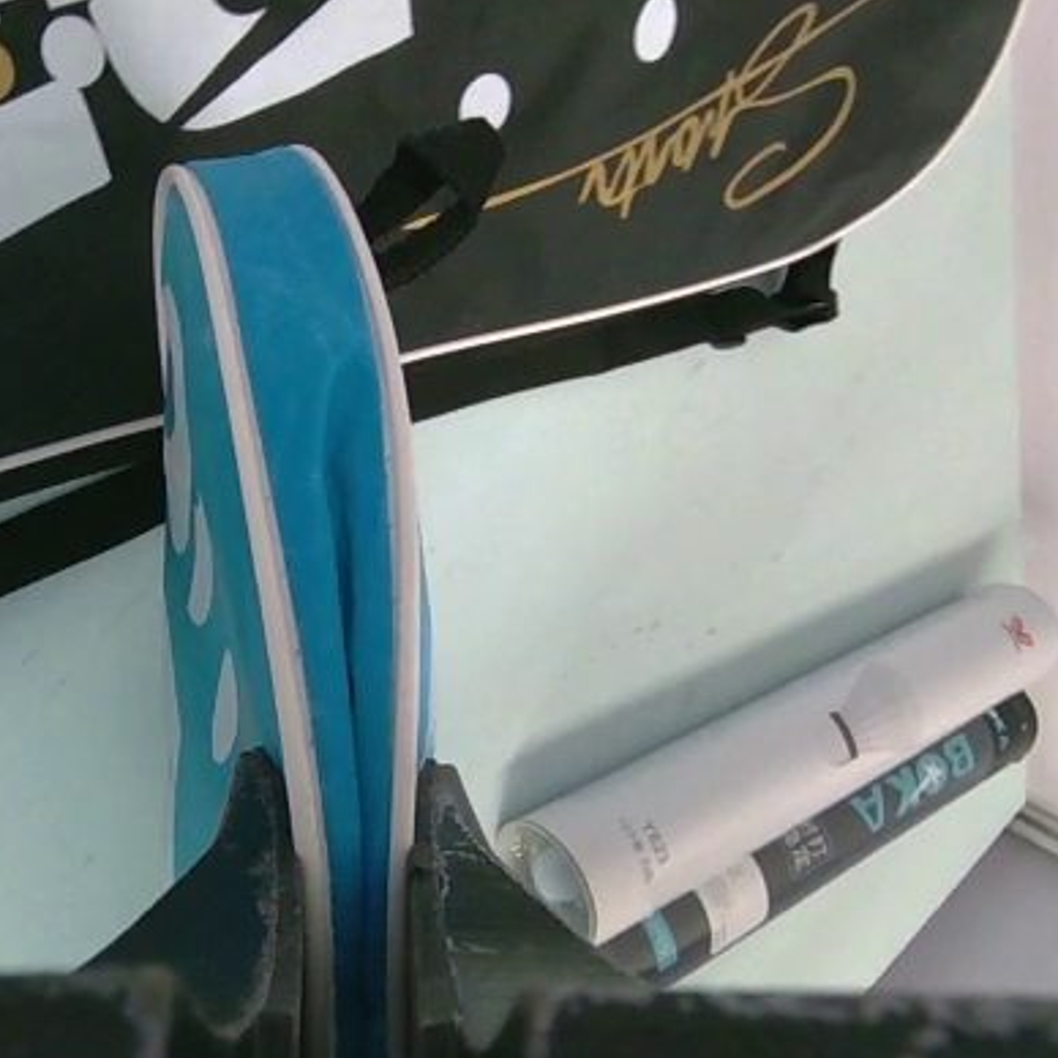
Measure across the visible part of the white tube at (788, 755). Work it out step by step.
True size ≈ 6.1 cm
Edges: (761, 701), (816, 811)
Apparent size = sqrt((816 - 761)^2 + (811 - 701)^2) = 123 px
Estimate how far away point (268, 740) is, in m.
0.123
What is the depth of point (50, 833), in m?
0.345
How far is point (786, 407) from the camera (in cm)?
47.6
